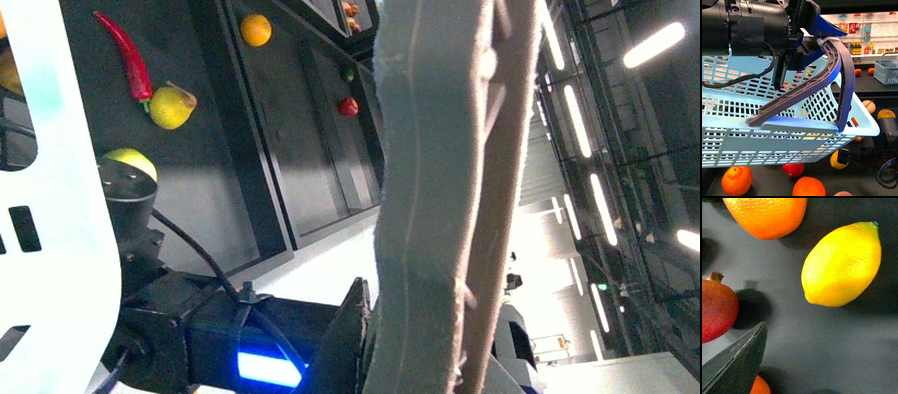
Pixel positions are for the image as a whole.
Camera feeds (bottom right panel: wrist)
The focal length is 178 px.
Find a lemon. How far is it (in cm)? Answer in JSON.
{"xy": [841, 264], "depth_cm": 14.0}
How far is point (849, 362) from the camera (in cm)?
17.9
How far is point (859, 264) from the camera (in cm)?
14.1
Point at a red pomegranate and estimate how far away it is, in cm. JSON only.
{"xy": [709, 311], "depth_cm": 19.0}
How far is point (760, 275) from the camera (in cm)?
23.9
